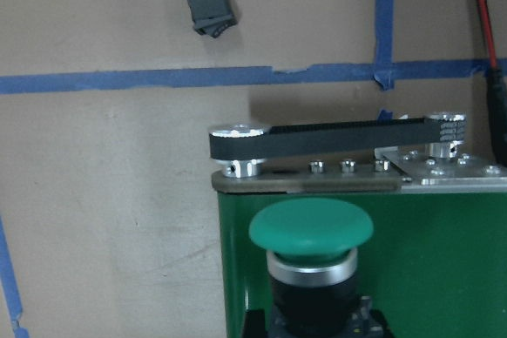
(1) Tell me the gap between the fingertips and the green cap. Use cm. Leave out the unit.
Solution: 5.2
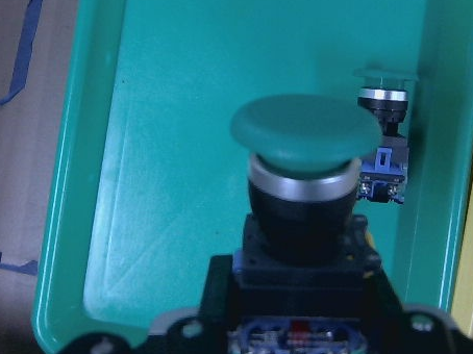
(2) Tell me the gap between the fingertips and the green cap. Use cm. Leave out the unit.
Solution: 6.3
